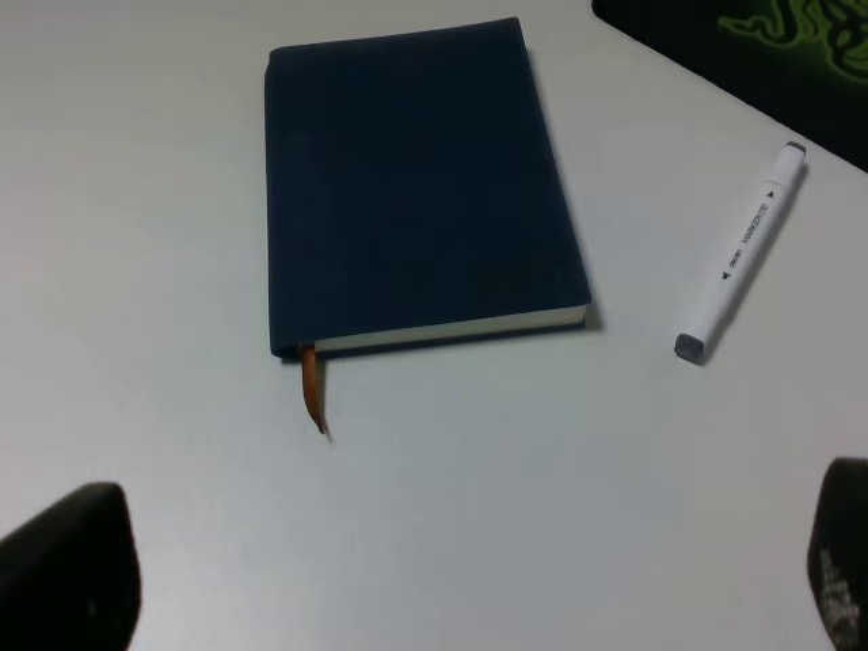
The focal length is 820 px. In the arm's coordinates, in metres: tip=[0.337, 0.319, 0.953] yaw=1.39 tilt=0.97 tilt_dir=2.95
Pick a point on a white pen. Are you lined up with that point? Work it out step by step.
White pen: at (742, 252)
Spot straight below the gripper: below the picture
Gap right in the picture ≈ 0.155 m
Gap up in the picture ≈ 0.217 m
Picture right, in the arm's axes = (cos(yaw), sin(yaw)) = (cos(1.39), sin(1.39)) = (0.180, 0.984)
Picture up, in the arm's axes = (-sin(yaw), cos(yaw)) = (-0.984, 0.180)
Move = gap right × picture right + gap up × picture up = 0.155 × (0.180, 0.984) + 0.217 × (-0.984, 0.180) = (-0.186, 0.192) m
New position = tip + move = (0.337, 0.319) + (-0.186, 0.192) = (0.151, 0.511) m
Distance to move = √((-0.186)² + 0.192²) = 0.267 m
Lined up (within 0.02 m)? 0.267 ≥ 0.02, so no
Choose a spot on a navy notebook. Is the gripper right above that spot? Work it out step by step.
Navy notebook: at (414, 183)
Spot straight below the gripper: below the picture
Gap right in the picture ≈ -0.011 m
Gap up in the picture ≈ 0.261 m
Picture right, in the arm's axes = (cos(yaw), sin(yaw)) = (cos(1.39), sin(1.39)) = (0.180, 0.984)
Picture up, in the arm's axes = (-sin(yaw), cos(yaw)) = (-0.984, 0.180)
Move = gap right × picture right + gap up × picture up = -0.011 × (0.180, 0.984) + 0.261 × (-0.984, 0.180) = (-0.259, 0.036) m
New position = tip + move = (0.337, 0.319) + (-0.259, 0.036) = (0.078, 0.355) m
Distance to move = √((-0.259)² + 0.036²) = 0.261 m
Lined up (within 0.02 m)? 0.261 ≥ 0.02, so no
